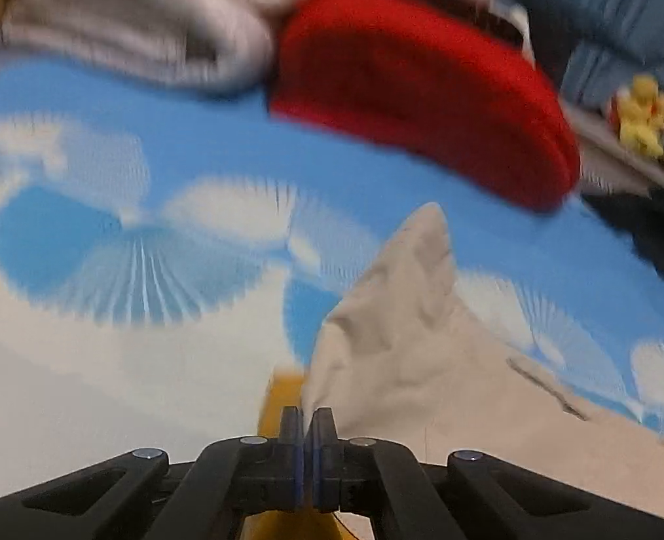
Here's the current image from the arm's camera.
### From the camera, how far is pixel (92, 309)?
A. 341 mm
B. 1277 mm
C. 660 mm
A

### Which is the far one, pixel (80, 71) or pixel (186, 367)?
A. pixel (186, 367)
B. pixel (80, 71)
B

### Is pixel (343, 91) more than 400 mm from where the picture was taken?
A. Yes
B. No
A

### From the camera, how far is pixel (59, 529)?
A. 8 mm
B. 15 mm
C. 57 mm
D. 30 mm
C

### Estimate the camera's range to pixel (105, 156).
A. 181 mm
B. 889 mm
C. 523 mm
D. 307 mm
C

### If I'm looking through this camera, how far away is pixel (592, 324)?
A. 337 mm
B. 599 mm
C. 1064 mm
B

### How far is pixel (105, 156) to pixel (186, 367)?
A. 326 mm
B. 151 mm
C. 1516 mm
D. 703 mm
A

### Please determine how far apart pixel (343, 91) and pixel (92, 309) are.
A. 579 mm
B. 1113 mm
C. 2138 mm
A

